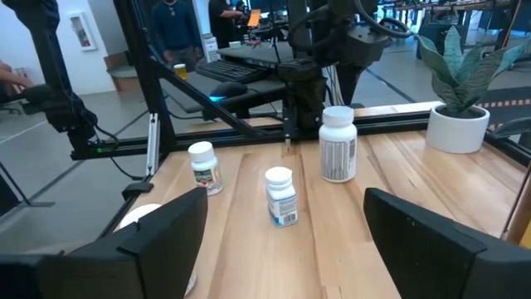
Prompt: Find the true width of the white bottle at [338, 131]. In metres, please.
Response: 0.062

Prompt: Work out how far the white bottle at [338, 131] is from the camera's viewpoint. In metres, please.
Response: 0.454

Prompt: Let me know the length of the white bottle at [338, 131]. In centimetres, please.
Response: 13.8

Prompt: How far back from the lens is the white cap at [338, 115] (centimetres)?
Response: 44.7

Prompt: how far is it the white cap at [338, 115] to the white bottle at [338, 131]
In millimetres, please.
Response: 28

